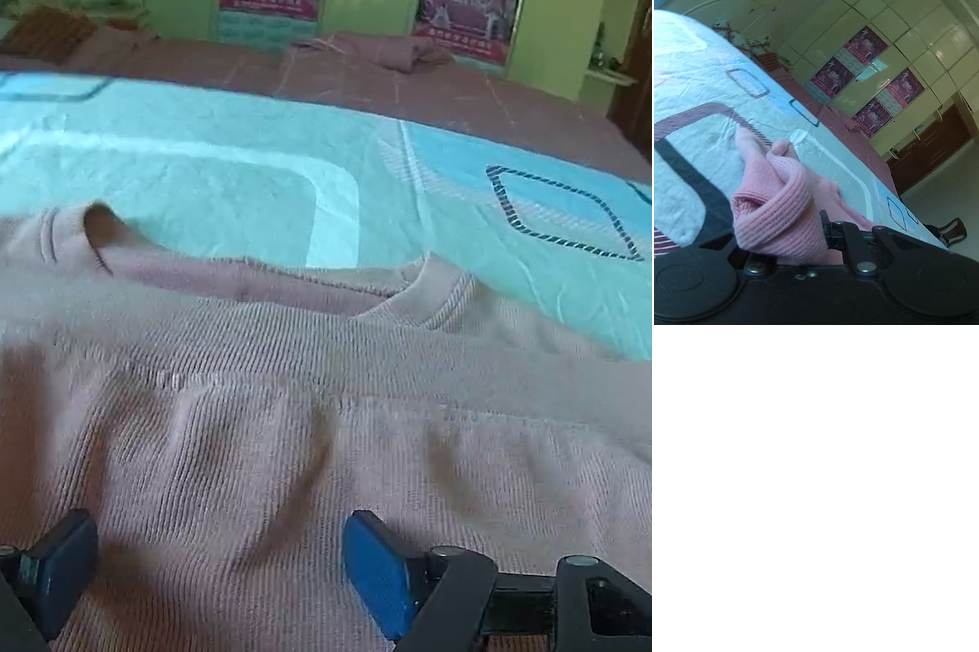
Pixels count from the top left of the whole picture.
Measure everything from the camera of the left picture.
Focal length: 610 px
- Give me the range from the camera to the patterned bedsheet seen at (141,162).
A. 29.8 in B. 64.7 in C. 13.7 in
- C.
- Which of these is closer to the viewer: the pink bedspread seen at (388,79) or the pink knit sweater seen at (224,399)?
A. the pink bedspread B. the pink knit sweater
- B.
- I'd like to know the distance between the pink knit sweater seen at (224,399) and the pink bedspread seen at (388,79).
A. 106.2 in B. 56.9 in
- B.
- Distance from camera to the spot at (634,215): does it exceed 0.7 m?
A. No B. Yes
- A.
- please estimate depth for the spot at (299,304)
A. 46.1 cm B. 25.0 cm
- B.
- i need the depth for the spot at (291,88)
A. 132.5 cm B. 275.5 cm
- A.
